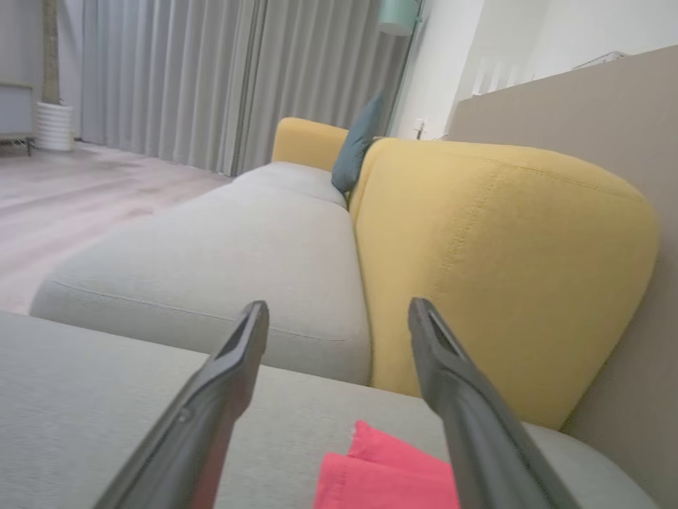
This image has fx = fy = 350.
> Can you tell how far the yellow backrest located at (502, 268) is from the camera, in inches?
17.3 in
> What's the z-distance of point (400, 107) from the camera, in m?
3.254 m
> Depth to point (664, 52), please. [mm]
566 mm
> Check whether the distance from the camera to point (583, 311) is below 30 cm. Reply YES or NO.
NO
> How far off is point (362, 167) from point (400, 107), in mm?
1845 mm
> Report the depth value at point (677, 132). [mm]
510 mm
